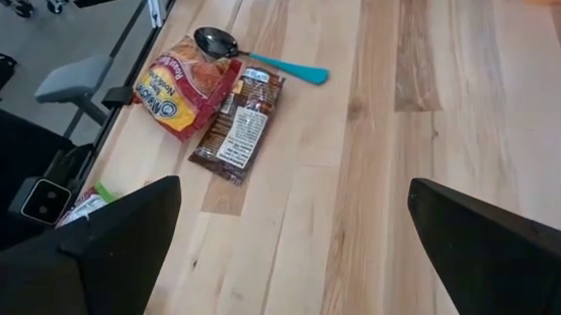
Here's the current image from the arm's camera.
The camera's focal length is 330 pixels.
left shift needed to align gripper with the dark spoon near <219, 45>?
yes
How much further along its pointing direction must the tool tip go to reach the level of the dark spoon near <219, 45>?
roughly 337 mm
